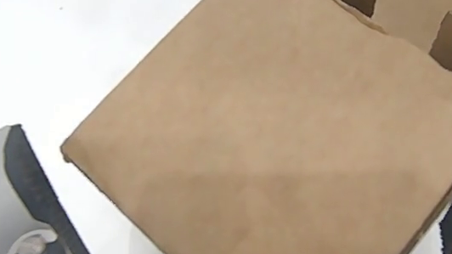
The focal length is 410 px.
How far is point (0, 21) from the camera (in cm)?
22.1
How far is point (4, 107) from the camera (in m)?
0.202
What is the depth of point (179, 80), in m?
0.104
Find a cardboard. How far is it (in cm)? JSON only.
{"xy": [288, 143], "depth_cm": 9.4}
